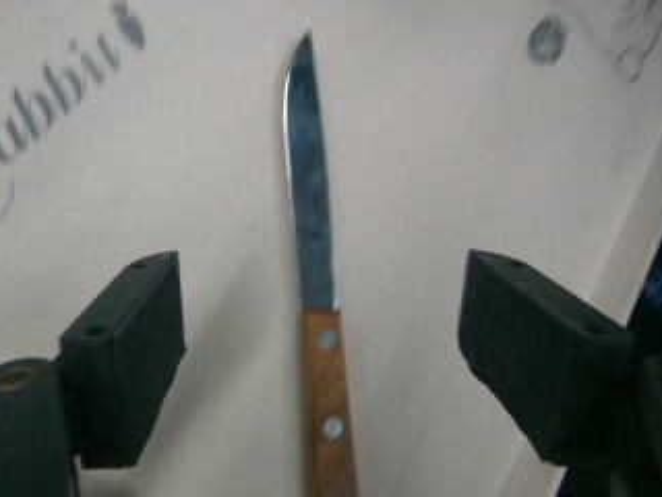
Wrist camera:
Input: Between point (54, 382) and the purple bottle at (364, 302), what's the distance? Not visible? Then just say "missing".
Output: missing
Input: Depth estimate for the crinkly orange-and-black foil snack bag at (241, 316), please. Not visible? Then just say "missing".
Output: missing
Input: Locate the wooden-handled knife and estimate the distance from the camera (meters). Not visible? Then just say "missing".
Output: (317, 280), 0.159 metres
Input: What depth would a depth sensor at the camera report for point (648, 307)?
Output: 0.226 metres
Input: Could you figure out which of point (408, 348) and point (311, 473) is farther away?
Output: point (408, 348)
